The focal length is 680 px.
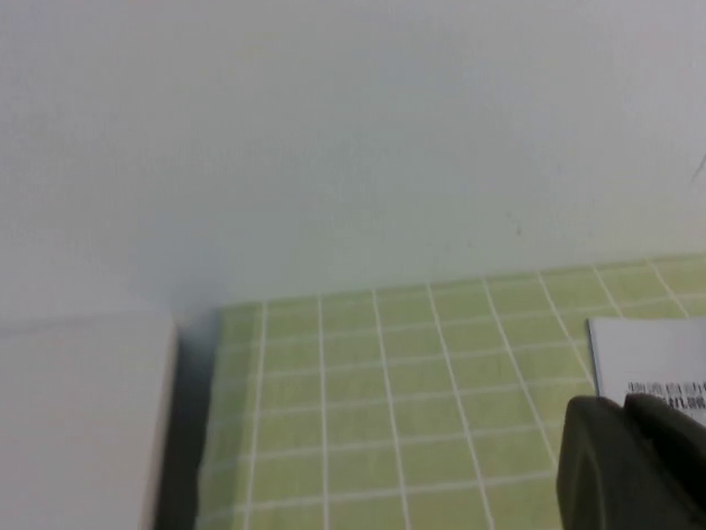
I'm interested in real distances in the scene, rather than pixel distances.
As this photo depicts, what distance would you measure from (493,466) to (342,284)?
0.735 feet

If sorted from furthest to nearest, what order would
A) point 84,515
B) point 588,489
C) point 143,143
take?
point 143,143 > point 84,515 > point 588,489

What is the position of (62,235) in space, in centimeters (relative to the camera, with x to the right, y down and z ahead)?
(-23.5, -2.4, 55.0)

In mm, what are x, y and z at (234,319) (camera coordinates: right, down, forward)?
(-105, 48, 594)

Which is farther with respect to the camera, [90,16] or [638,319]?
[638,319]

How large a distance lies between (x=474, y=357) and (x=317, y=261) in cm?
15.9

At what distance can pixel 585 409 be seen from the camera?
0.104 metres

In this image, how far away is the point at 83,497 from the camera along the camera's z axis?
0.453 m

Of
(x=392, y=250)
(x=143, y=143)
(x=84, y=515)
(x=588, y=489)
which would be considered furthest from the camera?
(x=392, y=250)

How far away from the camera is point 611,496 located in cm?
8.0

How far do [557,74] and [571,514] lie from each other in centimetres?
45.4

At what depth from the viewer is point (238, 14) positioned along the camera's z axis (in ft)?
1.507

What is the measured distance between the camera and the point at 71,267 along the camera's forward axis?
570mm

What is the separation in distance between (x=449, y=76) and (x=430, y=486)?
28.8 centimetres

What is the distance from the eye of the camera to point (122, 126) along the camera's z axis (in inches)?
19.65

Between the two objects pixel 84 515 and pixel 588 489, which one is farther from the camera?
pixel 84 515

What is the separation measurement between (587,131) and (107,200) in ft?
1.249

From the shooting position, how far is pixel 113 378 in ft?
1.794

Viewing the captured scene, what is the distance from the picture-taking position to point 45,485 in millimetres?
463

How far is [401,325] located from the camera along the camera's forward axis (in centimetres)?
57.0

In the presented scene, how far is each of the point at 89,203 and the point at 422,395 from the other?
0.298 meters

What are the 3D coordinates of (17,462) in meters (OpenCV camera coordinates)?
(-0.238, 0.140, 0.481)

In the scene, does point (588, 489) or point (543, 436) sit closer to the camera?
point (588, 489)
